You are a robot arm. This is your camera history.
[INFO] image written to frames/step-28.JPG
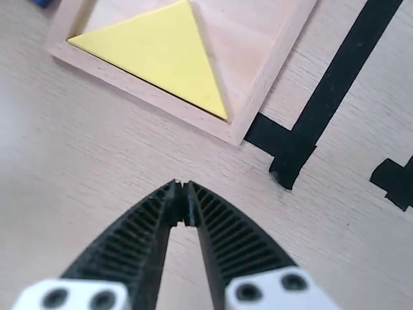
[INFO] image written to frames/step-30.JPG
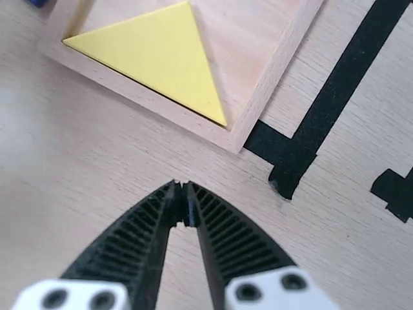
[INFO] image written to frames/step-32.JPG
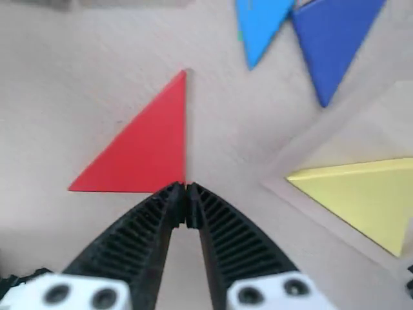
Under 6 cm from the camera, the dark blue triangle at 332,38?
no
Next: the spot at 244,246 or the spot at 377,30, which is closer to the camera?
the spot at 244,246
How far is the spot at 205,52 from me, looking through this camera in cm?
about 14.3 cm
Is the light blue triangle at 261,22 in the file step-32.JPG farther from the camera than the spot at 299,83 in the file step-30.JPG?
no
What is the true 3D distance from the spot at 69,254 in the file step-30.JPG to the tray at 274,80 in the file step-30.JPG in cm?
about 16.2 cm
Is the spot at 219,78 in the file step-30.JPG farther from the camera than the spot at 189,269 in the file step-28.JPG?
no
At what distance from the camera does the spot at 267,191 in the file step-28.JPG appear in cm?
about 18.8 cm
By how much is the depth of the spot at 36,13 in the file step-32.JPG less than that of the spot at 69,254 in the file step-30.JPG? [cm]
4.3 cm
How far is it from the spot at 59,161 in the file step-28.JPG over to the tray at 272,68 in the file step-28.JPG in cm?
about 14.0 cm
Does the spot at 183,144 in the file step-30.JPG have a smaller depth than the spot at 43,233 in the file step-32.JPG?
yes
